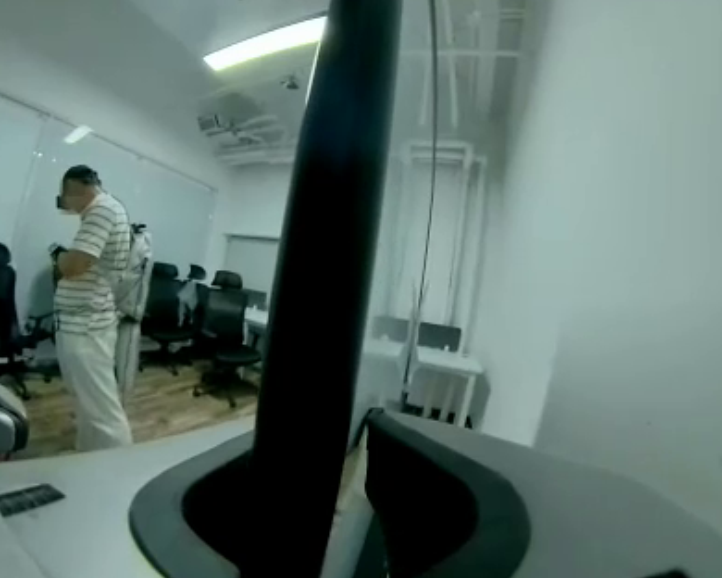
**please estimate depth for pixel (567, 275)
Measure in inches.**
Approx. 41.2 inches.

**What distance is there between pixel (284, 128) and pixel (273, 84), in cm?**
Approx. 55.8 centimetres.

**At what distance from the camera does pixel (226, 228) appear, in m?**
Approx. 3.692 metres.

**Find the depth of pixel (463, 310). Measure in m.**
Approx. 2.647 metres.

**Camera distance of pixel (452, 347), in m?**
Approx. 2.560 metres.

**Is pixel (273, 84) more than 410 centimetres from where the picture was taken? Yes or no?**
No.

